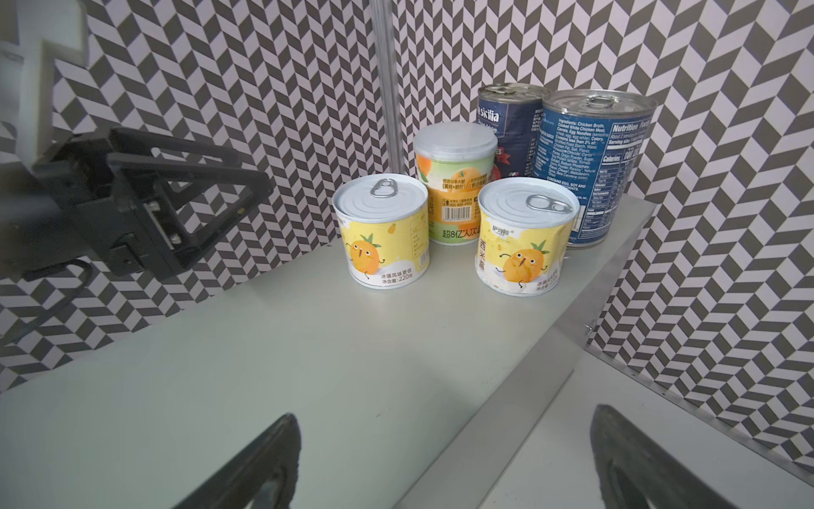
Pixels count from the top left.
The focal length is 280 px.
So how far away from us is the round white-lidded can at 530,209 in this picture? Roughly is fine. -> about 213 mm
Which way should you move, and how far in each direction, so you point directly at the round white-lidded can at 530,209? Roughly is fine. -> right 72 mm / up 31 mm
